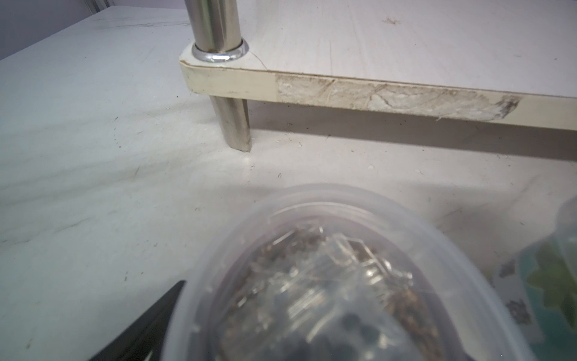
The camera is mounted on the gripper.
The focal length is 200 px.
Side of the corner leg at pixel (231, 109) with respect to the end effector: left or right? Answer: Pretty sure it's left.
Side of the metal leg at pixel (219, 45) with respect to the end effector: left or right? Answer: Pretty sure it's left.
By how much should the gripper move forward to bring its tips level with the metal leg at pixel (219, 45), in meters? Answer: 0.058 meters more.
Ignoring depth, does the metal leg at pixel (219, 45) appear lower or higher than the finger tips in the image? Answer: In the image, the metal leg at pixel (219, 45) appears higher than the finger tips.
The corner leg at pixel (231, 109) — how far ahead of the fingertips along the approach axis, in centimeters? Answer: It's 7.1 centimeters.
